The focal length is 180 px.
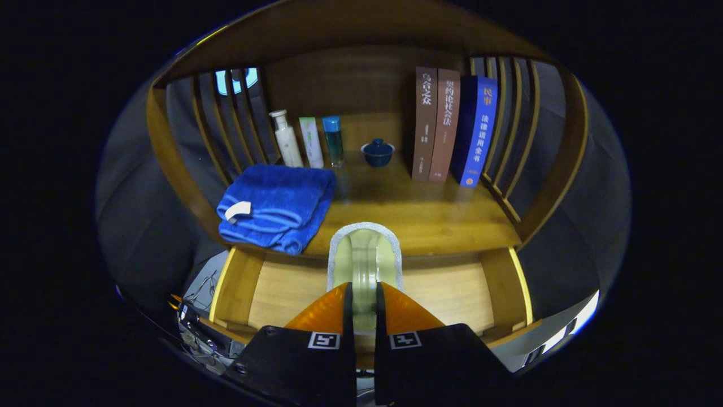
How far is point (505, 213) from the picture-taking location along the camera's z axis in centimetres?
27.7

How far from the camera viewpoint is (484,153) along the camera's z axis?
11.15 inches

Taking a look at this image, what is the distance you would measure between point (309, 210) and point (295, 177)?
86 mm

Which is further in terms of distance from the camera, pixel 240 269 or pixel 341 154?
pixel 341 154

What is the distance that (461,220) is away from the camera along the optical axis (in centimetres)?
28.2

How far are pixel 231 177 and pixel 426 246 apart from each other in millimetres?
378

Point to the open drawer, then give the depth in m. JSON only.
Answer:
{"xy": [452, 291], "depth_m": 0.296}

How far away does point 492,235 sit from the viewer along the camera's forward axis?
24.9 cm

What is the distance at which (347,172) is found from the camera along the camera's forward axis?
1.346ft

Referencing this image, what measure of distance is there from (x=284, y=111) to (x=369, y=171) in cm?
25.0

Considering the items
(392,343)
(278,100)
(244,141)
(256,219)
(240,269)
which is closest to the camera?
(392,343)

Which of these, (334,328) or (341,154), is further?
(341,154)

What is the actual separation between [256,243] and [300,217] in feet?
0.305

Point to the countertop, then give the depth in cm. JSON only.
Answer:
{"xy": [428, 221], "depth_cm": 28.6}

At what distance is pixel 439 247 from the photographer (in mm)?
246

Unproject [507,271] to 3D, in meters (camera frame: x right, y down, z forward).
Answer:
(0.247, 0.121, 0.235)

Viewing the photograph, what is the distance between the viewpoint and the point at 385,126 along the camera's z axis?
0.431 metres

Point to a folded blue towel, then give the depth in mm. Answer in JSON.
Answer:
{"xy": [277, 206], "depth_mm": 249}

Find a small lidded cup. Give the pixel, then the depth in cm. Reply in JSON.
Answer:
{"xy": [378, 152], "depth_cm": 37.8}

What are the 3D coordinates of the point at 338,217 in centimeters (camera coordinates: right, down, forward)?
(-4.5, 1.3, 30.5)

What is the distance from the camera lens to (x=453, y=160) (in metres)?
0.366
